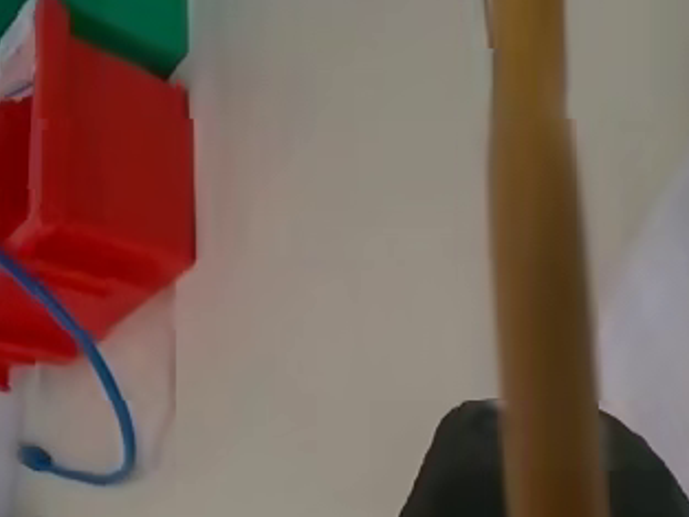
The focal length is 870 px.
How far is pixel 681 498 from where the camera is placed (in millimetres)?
68

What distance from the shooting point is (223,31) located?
464mm

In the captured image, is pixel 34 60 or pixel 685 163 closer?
pixel 685 163

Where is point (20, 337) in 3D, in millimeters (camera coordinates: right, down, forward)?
(-166, 42, 473)

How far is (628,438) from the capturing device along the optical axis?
7.3cm

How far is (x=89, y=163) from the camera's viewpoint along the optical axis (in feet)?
1.37

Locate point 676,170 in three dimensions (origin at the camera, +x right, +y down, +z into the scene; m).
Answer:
(0.082, -0.022, 0.210)

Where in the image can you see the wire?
[97, 361]

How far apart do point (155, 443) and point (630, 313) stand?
283mm

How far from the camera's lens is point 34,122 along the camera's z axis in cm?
41.6

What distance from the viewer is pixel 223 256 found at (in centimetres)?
41.3

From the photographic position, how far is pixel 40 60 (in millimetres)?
429

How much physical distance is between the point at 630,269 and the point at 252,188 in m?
0.23

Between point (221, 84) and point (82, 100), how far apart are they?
0.213ft

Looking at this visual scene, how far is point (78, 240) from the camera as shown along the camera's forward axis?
40.1 cm

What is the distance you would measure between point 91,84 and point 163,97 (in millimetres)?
39
